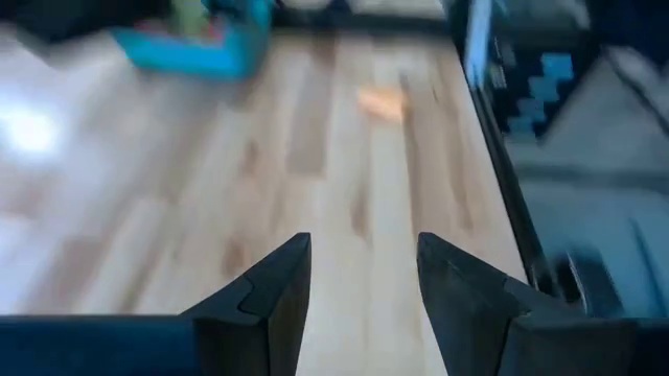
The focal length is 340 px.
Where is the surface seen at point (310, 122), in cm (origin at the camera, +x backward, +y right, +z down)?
(-43.0, -3.2, -8.6)

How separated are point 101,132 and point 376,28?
43.6 cm

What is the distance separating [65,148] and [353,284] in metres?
0.360

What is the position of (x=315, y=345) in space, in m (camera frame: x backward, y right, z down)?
(-0.257, -0.016, 0.118)

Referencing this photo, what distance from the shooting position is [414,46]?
571 mm

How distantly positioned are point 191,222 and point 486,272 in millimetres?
302

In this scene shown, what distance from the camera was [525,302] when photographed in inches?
2.51

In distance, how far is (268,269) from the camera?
0.077 metres

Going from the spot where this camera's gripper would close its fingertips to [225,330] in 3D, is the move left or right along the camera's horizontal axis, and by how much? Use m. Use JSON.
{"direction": "left", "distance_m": 0.024}

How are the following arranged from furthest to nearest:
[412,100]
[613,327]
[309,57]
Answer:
[309,57] → [412,100] → [613,327]

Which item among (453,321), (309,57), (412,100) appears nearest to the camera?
(453,321)

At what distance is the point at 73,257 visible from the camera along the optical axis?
0.969 feet

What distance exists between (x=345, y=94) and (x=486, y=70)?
0.209 m

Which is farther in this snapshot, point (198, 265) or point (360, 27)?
point (360, 27)

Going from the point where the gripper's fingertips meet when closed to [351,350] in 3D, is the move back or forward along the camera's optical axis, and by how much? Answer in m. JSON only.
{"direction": "forward", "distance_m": 0.146}

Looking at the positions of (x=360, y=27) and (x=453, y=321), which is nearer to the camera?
(x=453, y=321)

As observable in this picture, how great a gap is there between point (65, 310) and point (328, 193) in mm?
243

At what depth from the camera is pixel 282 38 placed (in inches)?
22.55

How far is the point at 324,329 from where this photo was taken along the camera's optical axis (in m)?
0.265

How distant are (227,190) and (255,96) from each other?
0.167 metres

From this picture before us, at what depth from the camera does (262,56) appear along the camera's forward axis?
1.724ft

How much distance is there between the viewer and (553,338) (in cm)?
5.0

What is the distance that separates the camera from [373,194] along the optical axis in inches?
14.02

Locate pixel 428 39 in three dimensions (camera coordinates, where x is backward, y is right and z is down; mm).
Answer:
(-587, 159, -264)

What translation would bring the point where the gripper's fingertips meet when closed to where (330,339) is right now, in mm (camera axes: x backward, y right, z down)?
(-151, -15, 96)

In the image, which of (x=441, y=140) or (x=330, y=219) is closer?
(x=330, y=219)

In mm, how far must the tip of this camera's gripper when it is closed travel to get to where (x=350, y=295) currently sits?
188
